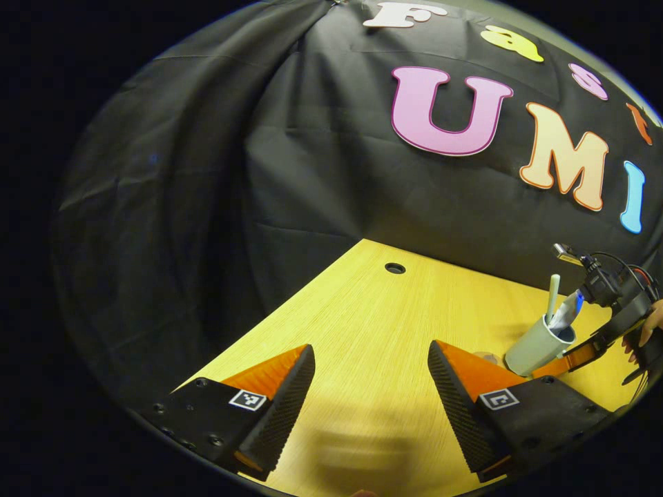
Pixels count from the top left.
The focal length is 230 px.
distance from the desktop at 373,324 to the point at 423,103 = 59.8 cm
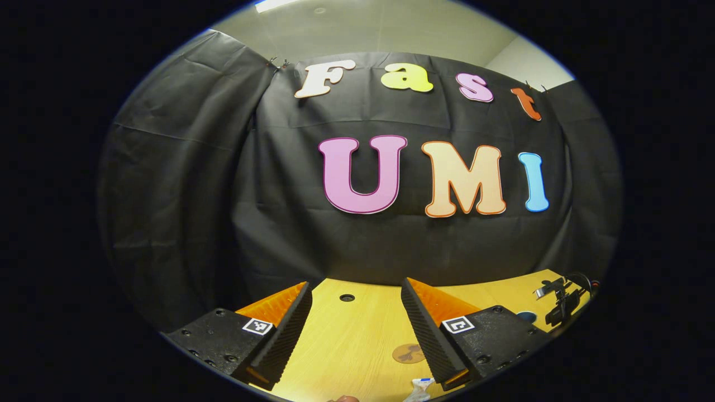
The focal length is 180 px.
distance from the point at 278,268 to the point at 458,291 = 71.9 cm
